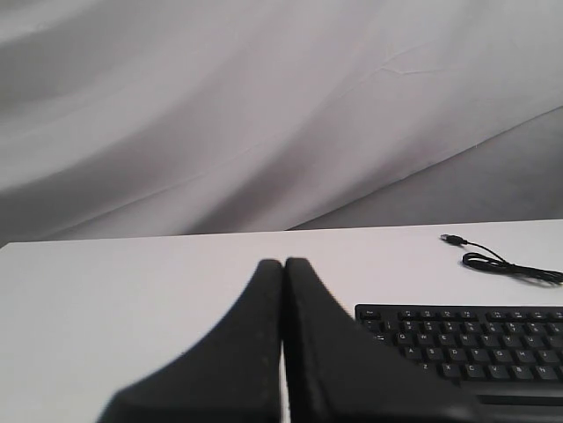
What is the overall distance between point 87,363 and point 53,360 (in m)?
0.036

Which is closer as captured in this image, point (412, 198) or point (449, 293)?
point (449, 293)

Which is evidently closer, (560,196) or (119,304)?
(119,304)

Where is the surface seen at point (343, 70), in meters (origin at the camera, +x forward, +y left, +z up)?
(0.634, -0.093, 0.178)

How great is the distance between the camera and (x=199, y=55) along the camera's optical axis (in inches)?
25.01

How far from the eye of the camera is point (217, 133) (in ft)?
2.248

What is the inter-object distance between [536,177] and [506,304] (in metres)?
0.383

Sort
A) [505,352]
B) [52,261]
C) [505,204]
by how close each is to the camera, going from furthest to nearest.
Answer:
[505,204]
[52,261]
[505,352]

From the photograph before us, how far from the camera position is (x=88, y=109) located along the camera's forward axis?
0.684 m

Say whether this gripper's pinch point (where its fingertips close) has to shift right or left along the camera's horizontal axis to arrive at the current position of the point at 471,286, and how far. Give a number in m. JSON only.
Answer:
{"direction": "right", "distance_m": 0.177}

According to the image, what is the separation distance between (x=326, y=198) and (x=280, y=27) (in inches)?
11.07

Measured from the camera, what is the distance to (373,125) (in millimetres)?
671

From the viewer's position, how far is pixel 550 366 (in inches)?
10.89

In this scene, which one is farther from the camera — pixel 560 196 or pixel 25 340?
pixel 560 196

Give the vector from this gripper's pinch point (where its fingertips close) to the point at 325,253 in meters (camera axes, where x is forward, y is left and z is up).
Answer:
(0.392, -0.053, -0.041)

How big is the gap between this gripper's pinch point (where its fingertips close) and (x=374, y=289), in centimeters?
33.4

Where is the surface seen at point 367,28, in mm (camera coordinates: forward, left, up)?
(610, -122, 228)

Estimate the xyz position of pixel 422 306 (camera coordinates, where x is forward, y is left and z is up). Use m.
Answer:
(0.376, -0.123, -0.098)

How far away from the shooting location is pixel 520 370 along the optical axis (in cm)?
27.9

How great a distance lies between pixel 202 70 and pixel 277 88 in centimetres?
11.4

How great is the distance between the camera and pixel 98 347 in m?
0.423

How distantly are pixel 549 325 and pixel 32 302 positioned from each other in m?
0.515

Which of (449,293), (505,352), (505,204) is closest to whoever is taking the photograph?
(505,352)

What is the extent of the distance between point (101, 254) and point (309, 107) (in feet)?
1.193

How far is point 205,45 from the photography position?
628 millimetres

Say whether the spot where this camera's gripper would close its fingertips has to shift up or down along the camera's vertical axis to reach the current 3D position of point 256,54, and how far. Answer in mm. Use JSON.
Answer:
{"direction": "up", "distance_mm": 231}

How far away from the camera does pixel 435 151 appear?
68.6 centimetres
